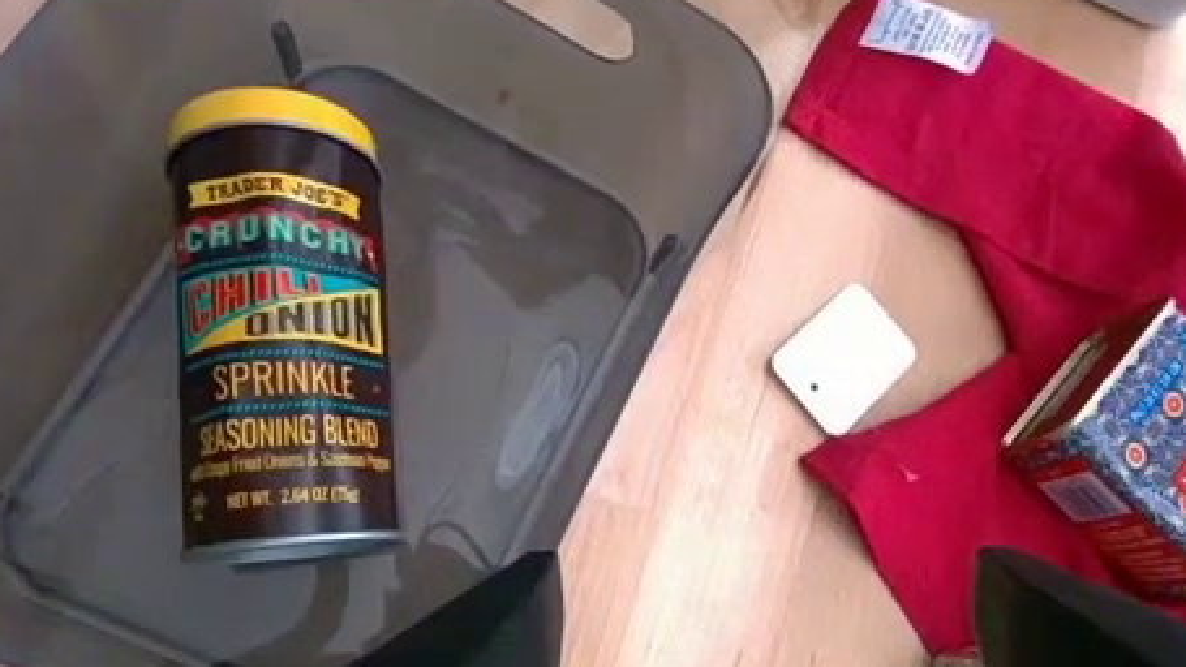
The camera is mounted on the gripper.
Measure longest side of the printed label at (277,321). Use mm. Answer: I'd put the printed label at (277,321) at 85 mm.
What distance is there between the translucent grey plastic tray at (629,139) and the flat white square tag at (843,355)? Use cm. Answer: 10.4 cm
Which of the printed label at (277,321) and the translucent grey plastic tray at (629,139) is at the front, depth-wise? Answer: That would be the printed label.
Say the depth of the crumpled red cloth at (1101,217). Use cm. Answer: 30.9 cm or so.
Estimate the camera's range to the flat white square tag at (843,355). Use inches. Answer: 11.4 in.
